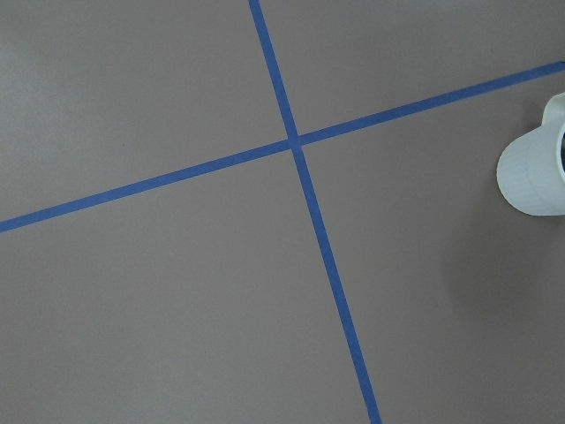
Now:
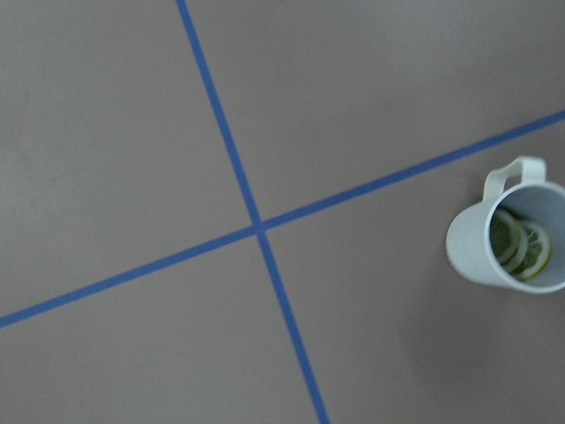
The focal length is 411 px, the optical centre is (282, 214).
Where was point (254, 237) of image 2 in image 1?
[290, 151]
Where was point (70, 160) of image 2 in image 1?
[93, 55]
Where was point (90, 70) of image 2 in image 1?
out of view
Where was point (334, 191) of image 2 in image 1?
[379, 108]
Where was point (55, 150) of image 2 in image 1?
[76, 43]
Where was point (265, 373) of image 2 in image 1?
[292, 294]
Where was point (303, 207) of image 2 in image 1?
[344, 123]
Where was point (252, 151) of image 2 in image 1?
[293, 58]
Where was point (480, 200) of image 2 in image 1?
[539, 125]
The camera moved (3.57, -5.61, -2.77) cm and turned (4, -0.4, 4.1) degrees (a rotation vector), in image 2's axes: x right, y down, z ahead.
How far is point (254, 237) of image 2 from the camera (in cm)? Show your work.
Match in image 1: (290, 151)
Lens distortion: small
Without the rotation = (290, 151) rotated by (-4, 0.4, -4.1) degrees = (289, 180)
Disparity in y = 180 - 237 = -57 px
Pixels from centre = 180 - 214 = -34 px
Depth = (focal length × move down - pixels from centre × move ahead) / disparity = (411 × (-5.61) - (-34) × (-2.77)) / (-57) = (-2305.71 - 94.18) / (-57) = -2399.89 / (-57) = 42.1 cm
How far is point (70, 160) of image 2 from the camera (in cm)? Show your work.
Match in image 1: (93, 55)
Lens distortion: small
Without the rotation = (93, 55) rotated by (-4, 0.4, -4.1) degrees = (91, 101)
Disparity in y = 101 - 160 = -59 px
Pixels from centre = 101 - 214 = -113 px
Depth = (focal length × move down - pixels from centre × move ahead) / disparity = (411 × (-5.61) - (-113) × (-2.77)) / (-59) = (-2305.71 - 313.01) / (-59) = -2618.72 / (-59) = 44.4 cm
